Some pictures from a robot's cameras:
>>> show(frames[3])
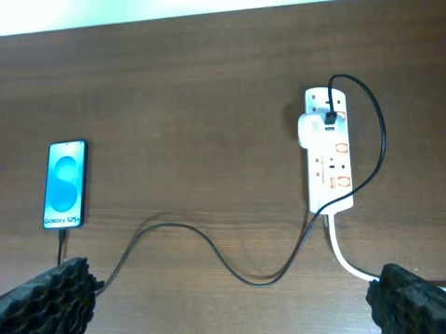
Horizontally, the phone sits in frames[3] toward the left.
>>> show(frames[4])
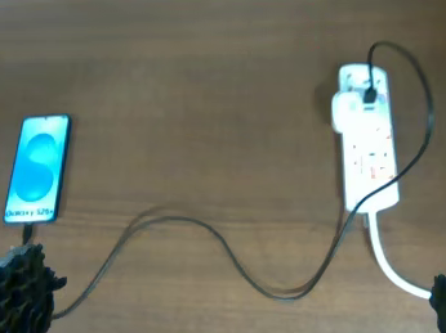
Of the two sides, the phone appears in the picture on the left.
